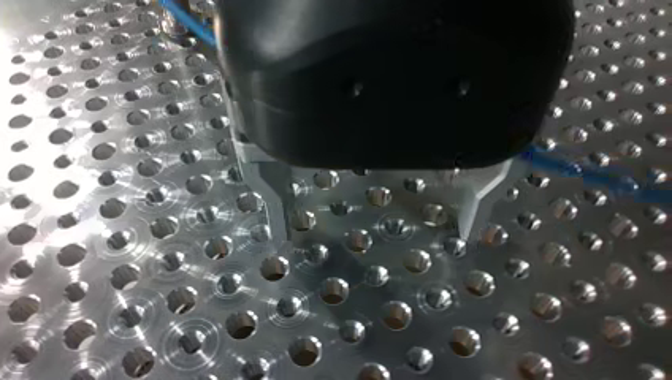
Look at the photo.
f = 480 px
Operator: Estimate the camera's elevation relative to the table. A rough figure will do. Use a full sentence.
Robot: The lens's height over the table is 13 cm.
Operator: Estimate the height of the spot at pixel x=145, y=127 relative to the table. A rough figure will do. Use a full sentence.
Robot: Measured up from the table, the spot at pixel x=145, y=127 is at 0 cm.
